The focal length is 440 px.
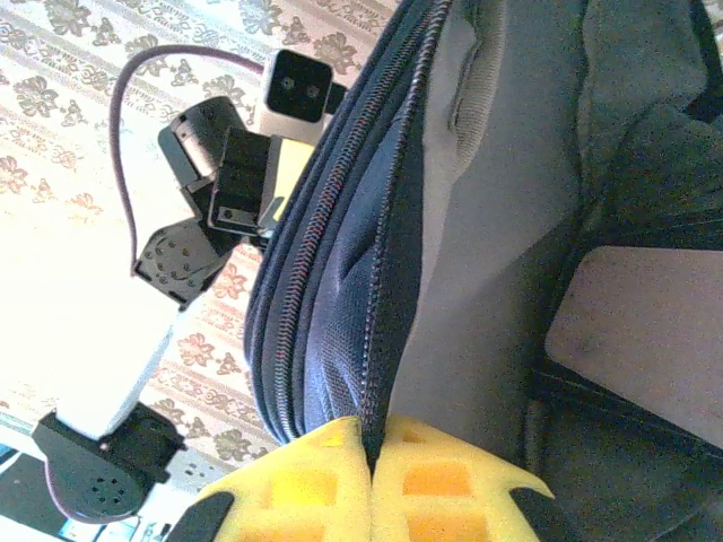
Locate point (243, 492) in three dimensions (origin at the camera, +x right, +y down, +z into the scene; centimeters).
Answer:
(-1.7, 3.2, 6.3)

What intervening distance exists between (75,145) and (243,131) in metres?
0.612

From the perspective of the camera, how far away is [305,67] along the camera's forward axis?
0.301 meters

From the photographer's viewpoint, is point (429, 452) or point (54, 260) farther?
point (54, 260)

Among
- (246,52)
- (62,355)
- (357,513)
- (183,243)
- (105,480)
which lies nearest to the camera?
(357,513)

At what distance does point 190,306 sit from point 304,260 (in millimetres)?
310

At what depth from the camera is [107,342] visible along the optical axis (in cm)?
40.3

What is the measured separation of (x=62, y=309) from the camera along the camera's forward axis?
0.781 metres

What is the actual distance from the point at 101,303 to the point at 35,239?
0.503ft

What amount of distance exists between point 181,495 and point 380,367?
457mm

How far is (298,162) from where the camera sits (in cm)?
25.0

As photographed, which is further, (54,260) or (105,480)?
(54,260)

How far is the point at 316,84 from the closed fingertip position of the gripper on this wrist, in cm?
27.5

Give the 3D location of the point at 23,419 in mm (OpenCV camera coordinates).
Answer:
(-637, 278, 813)

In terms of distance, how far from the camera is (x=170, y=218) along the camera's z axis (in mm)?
758

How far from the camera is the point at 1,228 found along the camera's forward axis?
75.5cm

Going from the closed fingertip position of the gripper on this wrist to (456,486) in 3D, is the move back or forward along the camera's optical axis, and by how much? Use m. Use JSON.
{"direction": "back", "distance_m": 0.023}

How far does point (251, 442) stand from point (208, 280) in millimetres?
529

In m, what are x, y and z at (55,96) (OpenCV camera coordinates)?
(-0.510, -0.288, 0.720)

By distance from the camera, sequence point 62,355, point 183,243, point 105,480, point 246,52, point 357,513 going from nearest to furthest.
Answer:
point 357,513
point 183,243
point 105,480
point 246,52
point 62,355

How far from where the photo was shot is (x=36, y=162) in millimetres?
737

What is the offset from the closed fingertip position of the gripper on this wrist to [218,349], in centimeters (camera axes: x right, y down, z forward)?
(-26.5, 10.7, 70.2)

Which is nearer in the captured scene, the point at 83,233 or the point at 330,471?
the point at 330,471

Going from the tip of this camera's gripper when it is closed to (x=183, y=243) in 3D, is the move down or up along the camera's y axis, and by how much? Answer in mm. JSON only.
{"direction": "up", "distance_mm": 59}

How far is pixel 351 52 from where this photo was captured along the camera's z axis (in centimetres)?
71.9

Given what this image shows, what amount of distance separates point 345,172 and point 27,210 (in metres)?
0.850

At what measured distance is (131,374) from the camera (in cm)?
41.0
